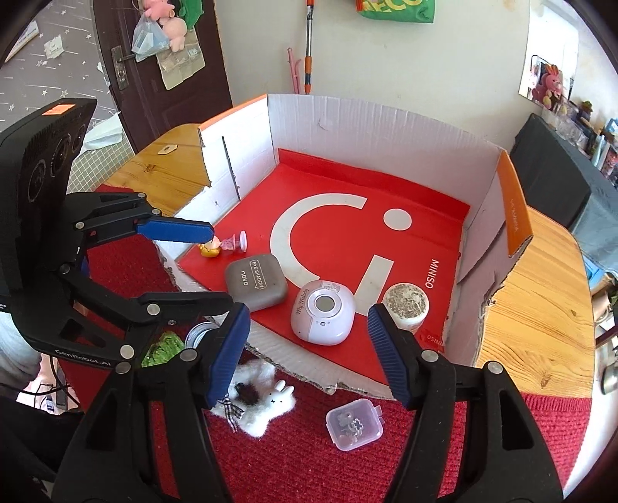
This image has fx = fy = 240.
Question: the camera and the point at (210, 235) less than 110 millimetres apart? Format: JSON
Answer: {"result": false}

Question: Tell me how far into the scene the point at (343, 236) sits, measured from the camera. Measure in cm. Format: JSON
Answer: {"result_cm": 23.8}

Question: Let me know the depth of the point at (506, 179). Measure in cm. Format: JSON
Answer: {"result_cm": 13.5}

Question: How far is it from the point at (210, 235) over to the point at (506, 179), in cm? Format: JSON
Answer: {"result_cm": 23.8}

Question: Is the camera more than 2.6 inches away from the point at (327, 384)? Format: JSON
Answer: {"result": true}

